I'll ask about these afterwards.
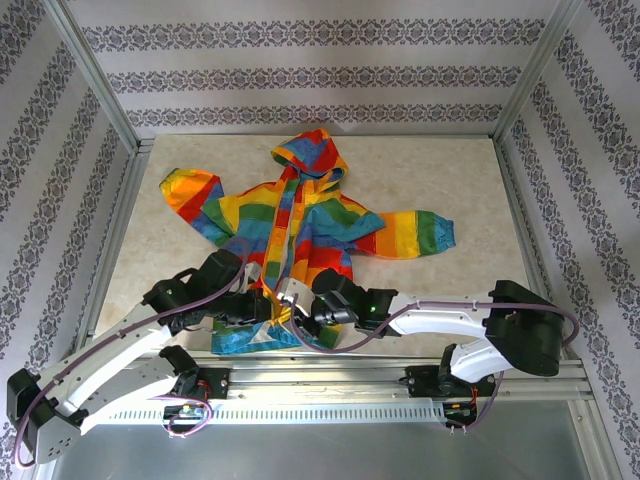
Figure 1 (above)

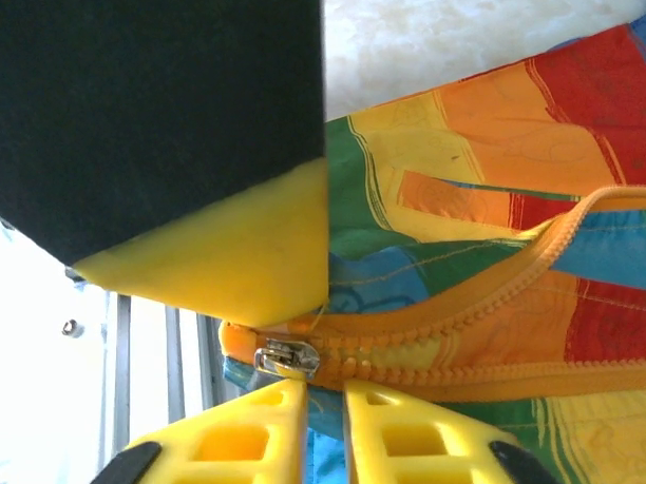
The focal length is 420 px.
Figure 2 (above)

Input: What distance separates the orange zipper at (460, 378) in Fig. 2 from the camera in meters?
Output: Approx. 0.102 meters.
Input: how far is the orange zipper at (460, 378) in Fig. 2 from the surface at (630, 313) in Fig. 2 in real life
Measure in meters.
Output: Approx. 0.069 meters.
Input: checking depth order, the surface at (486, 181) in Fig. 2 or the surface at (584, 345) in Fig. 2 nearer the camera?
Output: The surface at (584, 345) in Fig. 2.
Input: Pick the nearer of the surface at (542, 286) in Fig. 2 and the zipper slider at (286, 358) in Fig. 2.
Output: The zipper slider at (286, 358) in Fig. 2.
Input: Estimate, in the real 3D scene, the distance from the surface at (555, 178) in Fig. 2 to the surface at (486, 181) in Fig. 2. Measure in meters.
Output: Approx. 0.033 meters.
